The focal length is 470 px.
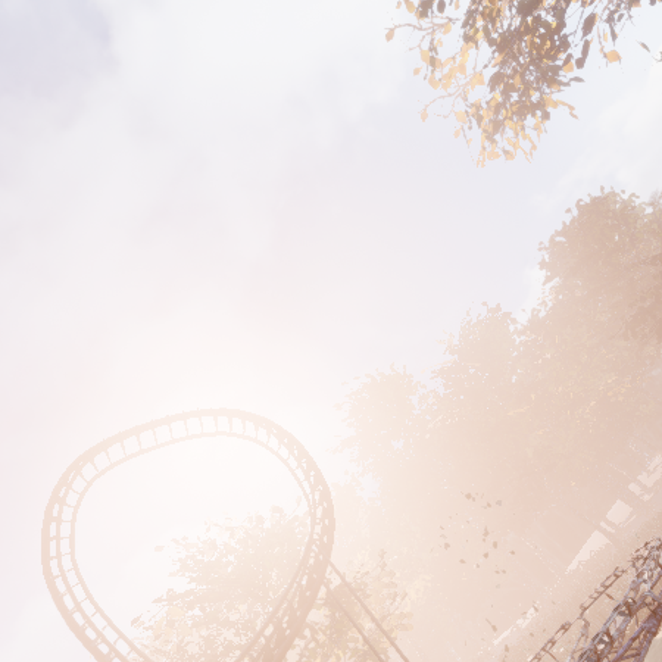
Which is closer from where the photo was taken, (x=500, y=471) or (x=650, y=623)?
(x=650, y=623)

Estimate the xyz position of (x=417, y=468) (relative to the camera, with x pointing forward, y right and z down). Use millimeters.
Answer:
(64168, 11678, 18909)

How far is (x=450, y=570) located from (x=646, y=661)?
48.2 meters

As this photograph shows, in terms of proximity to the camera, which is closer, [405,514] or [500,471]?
[500,471]

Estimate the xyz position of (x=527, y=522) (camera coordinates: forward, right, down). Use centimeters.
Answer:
(5858, 2429, 2394)

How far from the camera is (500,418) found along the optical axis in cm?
6307

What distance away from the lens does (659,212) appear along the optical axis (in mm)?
58971

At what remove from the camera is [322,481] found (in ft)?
79.3

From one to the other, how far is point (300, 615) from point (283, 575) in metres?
13.7

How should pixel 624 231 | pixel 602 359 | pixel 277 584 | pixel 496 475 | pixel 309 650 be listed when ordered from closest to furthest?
pixel 309 650
pixel 277 584
pixel 624 231
pixel 496 475
pixel 602 359

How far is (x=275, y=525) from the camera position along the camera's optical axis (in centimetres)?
3140

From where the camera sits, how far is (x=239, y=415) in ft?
84.3

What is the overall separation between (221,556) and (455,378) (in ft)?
174

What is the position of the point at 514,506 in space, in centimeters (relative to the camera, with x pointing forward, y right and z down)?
(5851, 2262, 2191)

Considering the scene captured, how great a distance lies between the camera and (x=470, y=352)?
236 feet

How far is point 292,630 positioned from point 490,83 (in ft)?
94.6

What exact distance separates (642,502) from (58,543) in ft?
225

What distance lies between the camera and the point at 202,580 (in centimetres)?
2957

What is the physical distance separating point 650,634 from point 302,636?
21916mm

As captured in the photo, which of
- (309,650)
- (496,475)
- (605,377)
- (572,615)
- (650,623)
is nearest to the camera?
(650,623)

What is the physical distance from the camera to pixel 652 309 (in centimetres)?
5094

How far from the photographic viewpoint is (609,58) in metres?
27.4

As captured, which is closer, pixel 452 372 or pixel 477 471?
pixel 477 471
